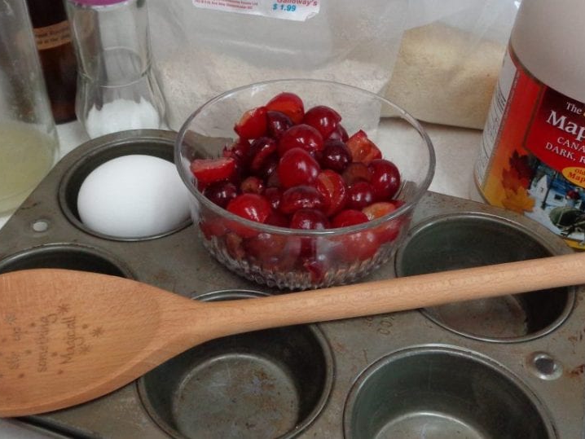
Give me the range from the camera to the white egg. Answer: 50.9 cm
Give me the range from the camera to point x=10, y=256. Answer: 49.1 cm
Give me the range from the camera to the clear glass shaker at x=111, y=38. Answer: 57.8 cm
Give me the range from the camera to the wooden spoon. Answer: 45.6 cm
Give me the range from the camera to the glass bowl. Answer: 45.9 cm
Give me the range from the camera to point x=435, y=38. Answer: 57.7 cm
